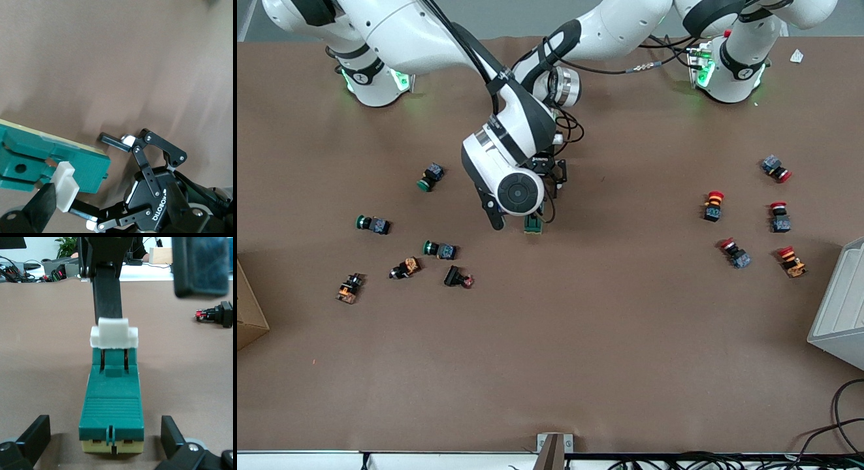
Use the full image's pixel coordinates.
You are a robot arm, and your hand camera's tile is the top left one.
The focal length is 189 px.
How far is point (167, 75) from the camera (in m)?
0.255
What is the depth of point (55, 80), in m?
0.194
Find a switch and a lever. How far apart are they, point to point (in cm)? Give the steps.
Switch: pixel (35, 158), depth ≈ 15.9 cm
Lever: pixel (67, 192), depth ≈ 14.0 cm
Offset in the image plane ≈ 3.9 cm
Depth offset = 15.9 - 14.0 = 1.9 cm
Straight-line distance = √(offset in the image plane² + depth offset²) = √(3.9² + 1.9²) = 4.3 cm
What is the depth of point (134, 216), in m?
0.208
